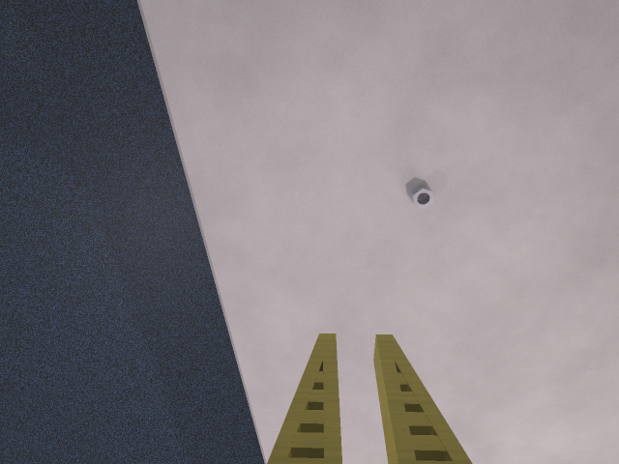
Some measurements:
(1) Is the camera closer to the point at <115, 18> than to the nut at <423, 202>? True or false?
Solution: False.
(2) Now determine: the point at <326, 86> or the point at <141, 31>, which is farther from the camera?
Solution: point at <141, 31>
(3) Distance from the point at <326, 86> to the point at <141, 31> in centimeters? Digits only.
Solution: 66.4
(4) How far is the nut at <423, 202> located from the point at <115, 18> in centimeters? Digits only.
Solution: 71.3
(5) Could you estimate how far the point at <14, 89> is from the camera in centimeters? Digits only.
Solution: 77.7
